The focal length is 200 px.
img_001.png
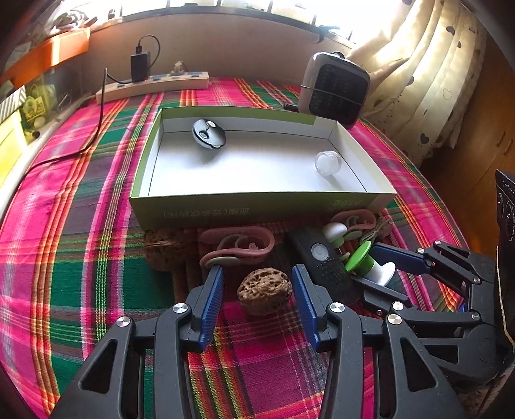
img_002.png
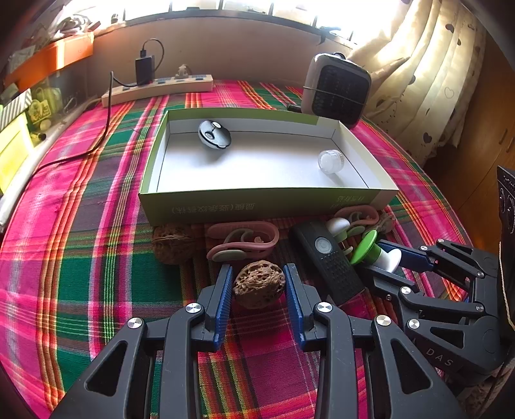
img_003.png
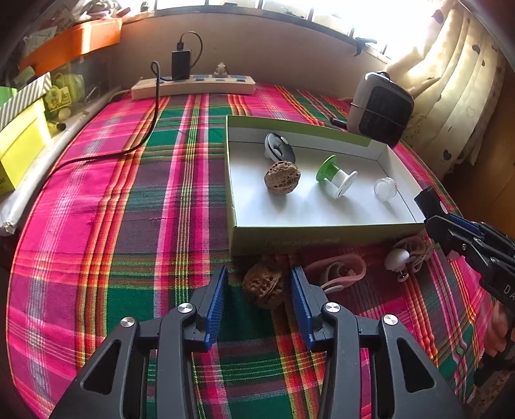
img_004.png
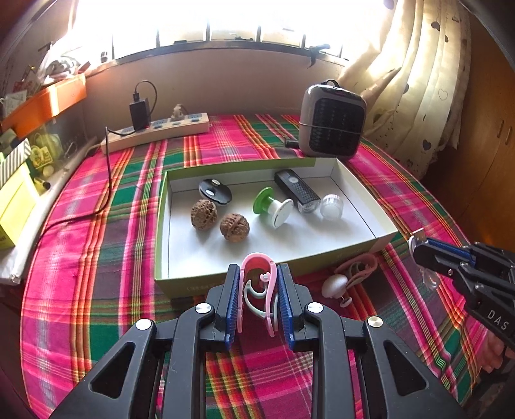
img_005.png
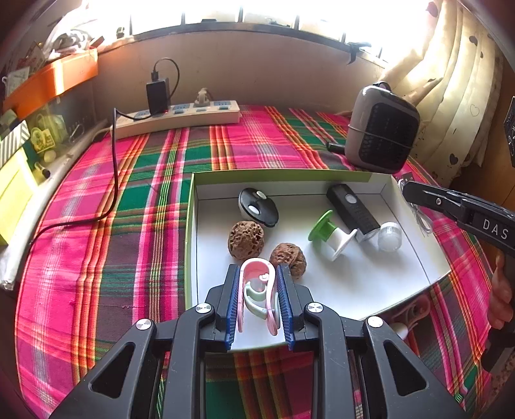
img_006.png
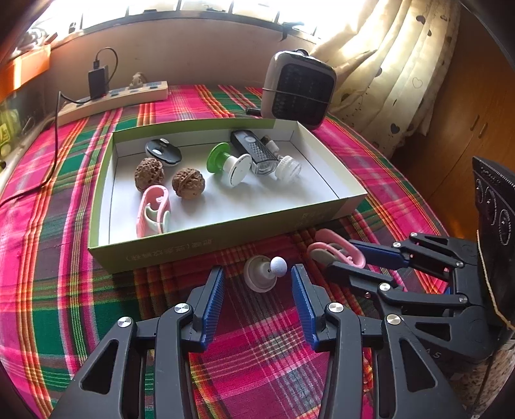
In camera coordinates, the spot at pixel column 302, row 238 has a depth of 17.2 cm.
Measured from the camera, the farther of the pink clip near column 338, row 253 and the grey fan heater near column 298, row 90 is the grey fan heater.
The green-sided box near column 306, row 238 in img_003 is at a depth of 12.7 cm.
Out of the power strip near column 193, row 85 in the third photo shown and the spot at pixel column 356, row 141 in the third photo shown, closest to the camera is the spot at pixel column 356, row 141 in the third photo shown.
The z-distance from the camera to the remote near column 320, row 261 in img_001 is 12.2 cm.
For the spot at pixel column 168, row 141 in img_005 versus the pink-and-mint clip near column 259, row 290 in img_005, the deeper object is the spot at pixel column 168, row 141 in img_005.
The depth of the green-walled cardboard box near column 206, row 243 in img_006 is 12.6 cm.
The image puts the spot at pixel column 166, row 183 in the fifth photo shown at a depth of 21.1 cm.
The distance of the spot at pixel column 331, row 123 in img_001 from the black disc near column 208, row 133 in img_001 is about 17.5 cm.
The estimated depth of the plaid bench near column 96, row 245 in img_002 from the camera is 11.9 cm.
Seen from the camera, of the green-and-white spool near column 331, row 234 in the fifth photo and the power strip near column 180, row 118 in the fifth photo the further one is the power strip.
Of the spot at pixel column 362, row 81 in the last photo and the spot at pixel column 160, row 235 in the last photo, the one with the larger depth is the spot at pixel column 362, row 81 in the last photo.
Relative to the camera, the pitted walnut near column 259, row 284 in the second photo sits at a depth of 10.0 cm.
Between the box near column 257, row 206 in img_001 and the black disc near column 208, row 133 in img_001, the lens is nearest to the box.
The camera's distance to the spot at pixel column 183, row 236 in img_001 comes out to 11.9 cm.
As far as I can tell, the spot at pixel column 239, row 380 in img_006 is 9.1 cm from the camera.
